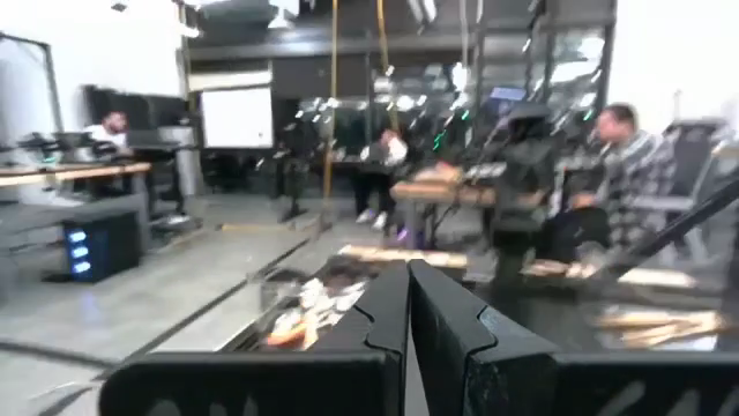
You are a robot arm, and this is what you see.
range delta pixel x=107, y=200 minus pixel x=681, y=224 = 9 feet
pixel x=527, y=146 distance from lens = 2 feet
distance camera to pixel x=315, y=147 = 16 feet
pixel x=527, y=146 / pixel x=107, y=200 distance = 12 feet
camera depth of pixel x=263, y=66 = 16 feet
